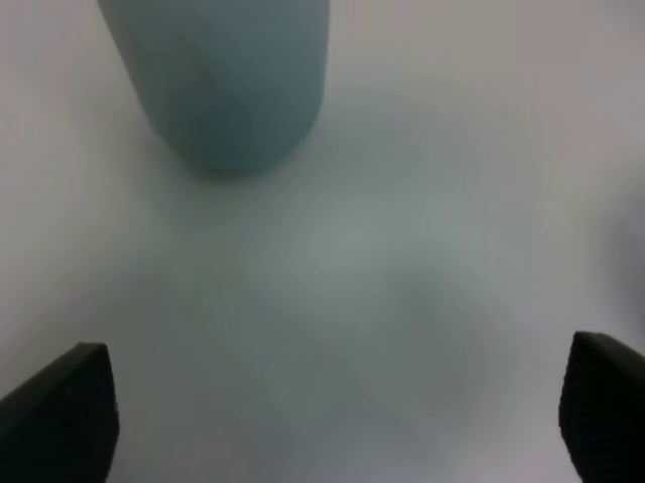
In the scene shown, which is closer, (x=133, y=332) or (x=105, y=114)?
(x=133, y=332)

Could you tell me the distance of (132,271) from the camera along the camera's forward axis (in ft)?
0.660

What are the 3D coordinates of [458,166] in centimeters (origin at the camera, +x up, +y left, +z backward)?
(3.0, -5.2, -23.0)

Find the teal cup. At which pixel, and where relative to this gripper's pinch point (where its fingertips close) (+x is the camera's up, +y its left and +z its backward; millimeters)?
(228, 81), offset (78, 31, -56)

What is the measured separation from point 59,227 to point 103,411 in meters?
0.112

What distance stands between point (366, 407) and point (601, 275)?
0.315 feet

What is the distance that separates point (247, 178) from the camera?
221 mm

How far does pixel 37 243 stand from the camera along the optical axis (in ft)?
0.668

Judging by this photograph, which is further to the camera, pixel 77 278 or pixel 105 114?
pixel 105 114

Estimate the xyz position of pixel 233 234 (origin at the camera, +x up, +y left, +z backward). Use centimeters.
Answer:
(0.4, 3.0, -21.0)

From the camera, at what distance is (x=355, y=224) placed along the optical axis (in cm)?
21.5

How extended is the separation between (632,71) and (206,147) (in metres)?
0.181

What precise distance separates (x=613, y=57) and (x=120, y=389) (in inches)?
9.24

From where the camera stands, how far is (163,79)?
179 mm

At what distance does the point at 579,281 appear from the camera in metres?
0.211

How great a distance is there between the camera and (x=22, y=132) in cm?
22.3

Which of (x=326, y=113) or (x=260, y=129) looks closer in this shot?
(x=260, y=129)

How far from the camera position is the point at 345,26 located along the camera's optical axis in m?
0.258
